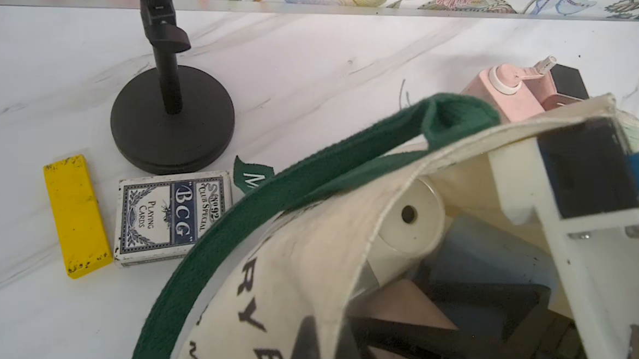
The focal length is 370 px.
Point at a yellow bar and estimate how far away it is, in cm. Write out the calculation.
Position in the image: (76, 213)
Edges: (60, 160), (92, 271)
Apparent size = sqrt((92 - 60)**2 + (271 - 160)**2) = 116 px
Actual size ~ 9.2 cm
Distance from the camera = focal length * actual size / apparent size = 370 * 9.2 / 116 = 29.3 cm
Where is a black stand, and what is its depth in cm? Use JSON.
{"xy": [172, 128], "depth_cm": 33.8}
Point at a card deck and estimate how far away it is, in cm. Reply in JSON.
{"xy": [172, 217], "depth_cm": 30.2}
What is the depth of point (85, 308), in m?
0.274
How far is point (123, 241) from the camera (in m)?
0.286
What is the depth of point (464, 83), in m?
0.477
